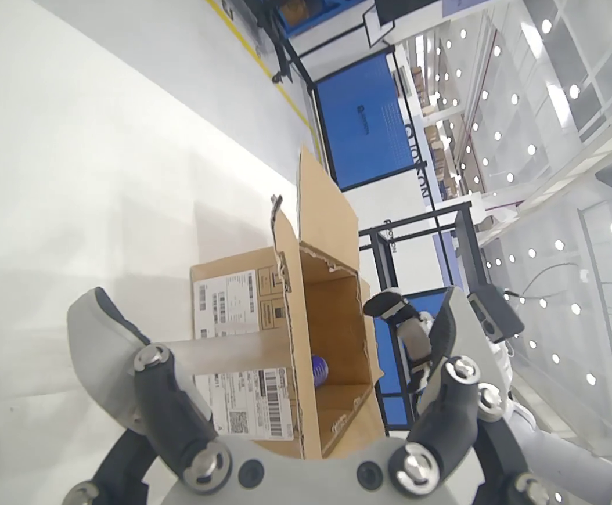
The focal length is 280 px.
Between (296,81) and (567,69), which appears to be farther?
(567,69)

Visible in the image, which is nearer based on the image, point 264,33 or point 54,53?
point 54,53

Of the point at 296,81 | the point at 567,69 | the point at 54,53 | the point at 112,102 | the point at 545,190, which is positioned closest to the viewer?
the point at 54,53

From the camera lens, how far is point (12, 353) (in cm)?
18.9

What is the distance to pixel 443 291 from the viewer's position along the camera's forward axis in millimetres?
2945

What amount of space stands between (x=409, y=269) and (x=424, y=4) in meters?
2.44

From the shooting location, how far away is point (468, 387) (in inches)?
2.95

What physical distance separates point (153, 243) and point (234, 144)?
29.3 centimetres

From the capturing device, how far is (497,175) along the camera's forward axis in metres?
5.69

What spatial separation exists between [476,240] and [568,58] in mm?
5215

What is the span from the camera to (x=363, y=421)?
0.39m

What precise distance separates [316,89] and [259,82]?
1564mm

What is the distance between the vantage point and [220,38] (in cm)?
195.1

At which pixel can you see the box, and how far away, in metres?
(328, 310), 0.541 metres

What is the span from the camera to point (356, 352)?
0.51 m

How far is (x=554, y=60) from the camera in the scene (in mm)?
4054

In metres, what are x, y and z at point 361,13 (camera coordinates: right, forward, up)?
(0.564, 2.913, 2.441)

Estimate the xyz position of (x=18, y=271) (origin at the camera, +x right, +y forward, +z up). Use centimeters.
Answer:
(-22.8, 20.9, -1.4)
